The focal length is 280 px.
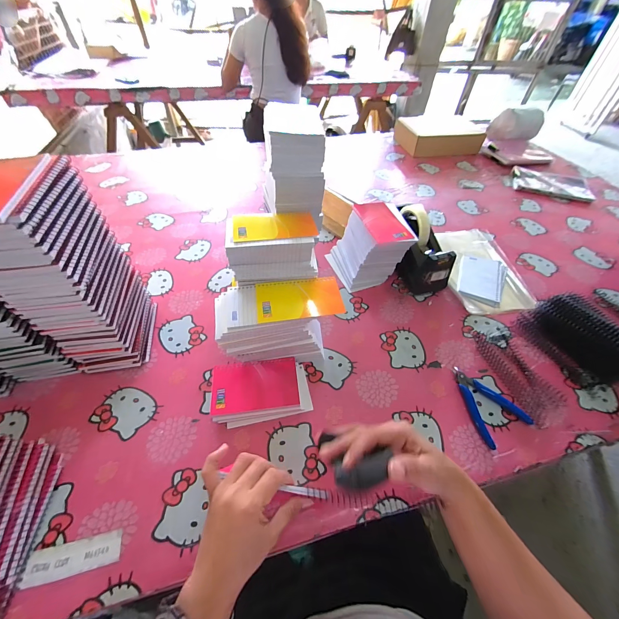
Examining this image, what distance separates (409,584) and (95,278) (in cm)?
61.8

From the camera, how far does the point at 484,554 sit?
275 millimetres

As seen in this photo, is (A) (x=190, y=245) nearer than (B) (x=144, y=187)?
Yes

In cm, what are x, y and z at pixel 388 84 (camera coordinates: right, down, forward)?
(52.0, -148.2, 182.8)

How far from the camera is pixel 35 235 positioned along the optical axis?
0.282 meters

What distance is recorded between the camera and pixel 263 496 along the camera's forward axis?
269mm

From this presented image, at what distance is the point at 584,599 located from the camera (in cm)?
92.7

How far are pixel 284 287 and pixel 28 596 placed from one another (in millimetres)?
460

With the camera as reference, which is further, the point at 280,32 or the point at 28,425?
the point at 280,32

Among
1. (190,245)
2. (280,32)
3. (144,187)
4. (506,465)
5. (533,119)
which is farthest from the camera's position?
(280,32)

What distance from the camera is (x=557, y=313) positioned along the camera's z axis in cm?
51.5

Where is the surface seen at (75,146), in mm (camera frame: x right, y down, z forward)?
(-1707, -1185, 2014)

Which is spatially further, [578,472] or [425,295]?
[578,472]

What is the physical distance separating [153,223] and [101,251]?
0.389 m

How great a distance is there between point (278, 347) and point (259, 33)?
1644mm

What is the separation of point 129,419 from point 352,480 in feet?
1.177

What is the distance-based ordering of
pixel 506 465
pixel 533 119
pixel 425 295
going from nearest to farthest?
pixel 506 465 → pixel 425 295 → pixel 533 119

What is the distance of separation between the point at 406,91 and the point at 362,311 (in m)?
1.992

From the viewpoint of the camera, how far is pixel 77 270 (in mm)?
332

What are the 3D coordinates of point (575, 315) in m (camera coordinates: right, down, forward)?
(0.476, 0.011, 0.497)

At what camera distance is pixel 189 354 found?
1.598ft

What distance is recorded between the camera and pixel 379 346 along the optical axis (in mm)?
505

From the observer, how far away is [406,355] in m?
0.496
